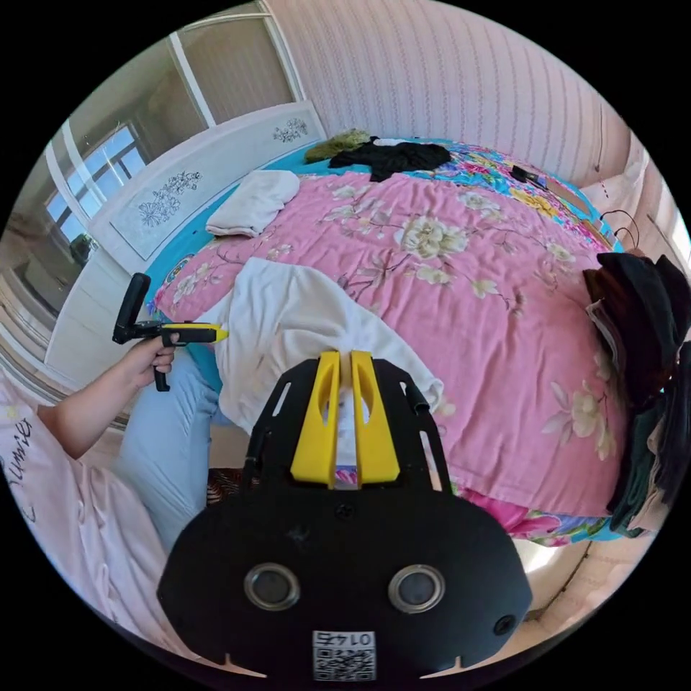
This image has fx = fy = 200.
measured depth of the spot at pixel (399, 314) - 37.4 cm
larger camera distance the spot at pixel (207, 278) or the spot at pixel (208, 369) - the spot at pixel (207, 278)
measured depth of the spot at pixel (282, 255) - 52.4 cm
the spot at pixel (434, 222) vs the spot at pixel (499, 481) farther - the spot at pixel (434, 222)
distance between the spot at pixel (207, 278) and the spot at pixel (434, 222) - 74.3 cm
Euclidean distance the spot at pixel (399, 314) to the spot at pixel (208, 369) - 49.5 cm
